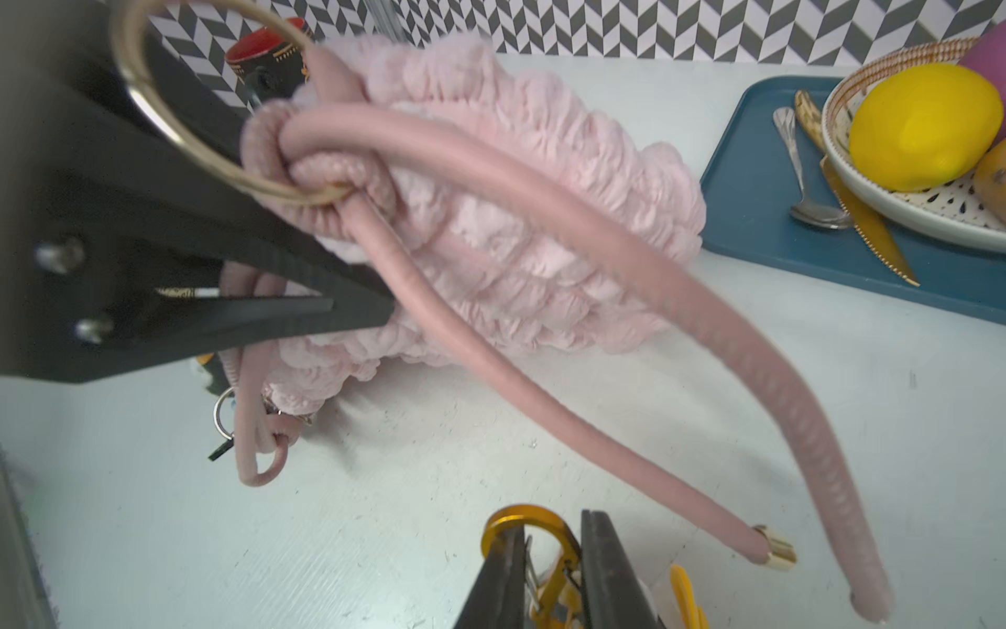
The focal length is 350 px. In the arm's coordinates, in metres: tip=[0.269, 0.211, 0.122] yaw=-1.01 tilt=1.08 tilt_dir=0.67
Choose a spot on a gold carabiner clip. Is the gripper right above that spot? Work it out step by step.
Gold carabiner clip: at (525, 512)
Spot straight below the gripper: (536, 527)
Offset right in the picture ~ -0.001 m
Offset up in the picture ~ 0.003 m
Picture right, in the arm's axes = (cos(yaw), sin(yaw)) = (cos(-1.01), sin(-1.01)) = (0.532, -0.847)
Picture up, in the arm's axes = (-sin(yaw), cos(yaw)) = (0.847, 0.532)
Move = offset right * picture right + offset up * picture up = -0.001 * (0.532, -0.847) + 0.003 * (0.847, 0.532) = (0.002, 0.002) m
New position = tip + move = (0.269, 0.211) + (0.002, 0.002) = (0.271, 0.213) m
Length of the move = sqrt(0.002**2 + 0.002**2) = 0.003 m
Lined up (within 0.02 m)? 0.003 < 0.02, so yes
